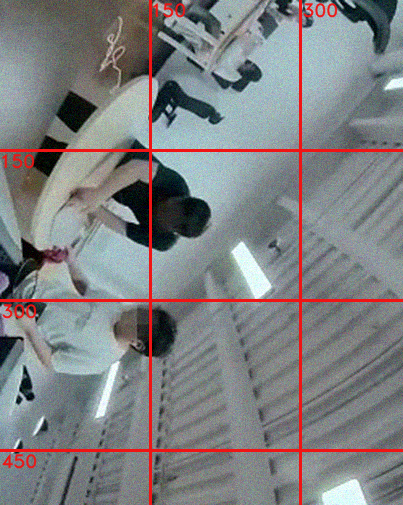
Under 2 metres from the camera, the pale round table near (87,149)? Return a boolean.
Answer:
true
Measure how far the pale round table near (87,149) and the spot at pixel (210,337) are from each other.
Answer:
approx. 3.07 metres
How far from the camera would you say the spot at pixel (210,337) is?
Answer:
approx. 3.37 metres
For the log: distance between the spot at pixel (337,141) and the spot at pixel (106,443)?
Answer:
approx. 6.11 metres
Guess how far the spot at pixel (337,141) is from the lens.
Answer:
approx. 3.48 metres
